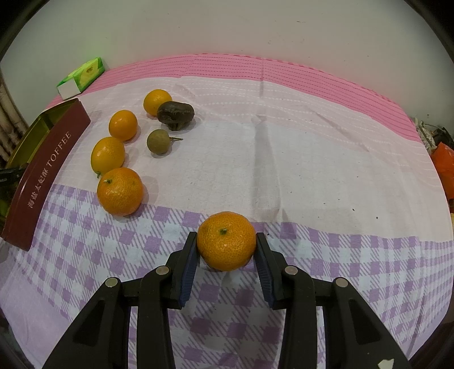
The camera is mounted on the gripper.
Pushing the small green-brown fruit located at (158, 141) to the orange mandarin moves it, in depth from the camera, closer
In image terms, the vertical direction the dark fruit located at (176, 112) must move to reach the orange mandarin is down.
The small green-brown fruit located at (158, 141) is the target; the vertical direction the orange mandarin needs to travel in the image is up.
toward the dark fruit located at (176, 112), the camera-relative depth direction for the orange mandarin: farther
